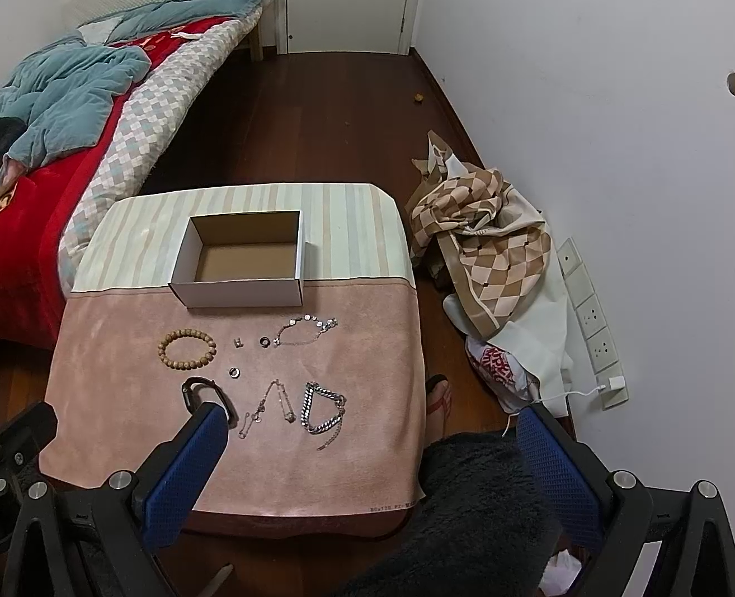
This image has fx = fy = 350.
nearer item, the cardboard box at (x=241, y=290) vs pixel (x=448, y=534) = pixel (x=448, y=534)
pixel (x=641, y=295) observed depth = 55 centimeters
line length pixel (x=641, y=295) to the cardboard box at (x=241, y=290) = 75 centimeters
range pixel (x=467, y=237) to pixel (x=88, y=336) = 93 centimeters
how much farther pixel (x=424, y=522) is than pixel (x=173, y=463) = 26 centimeters
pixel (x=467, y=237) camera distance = 94 centimeters
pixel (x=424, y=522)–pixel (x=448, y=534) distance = 5 centimeters
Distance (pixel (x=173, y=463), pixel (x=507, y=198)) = 106 centimeters
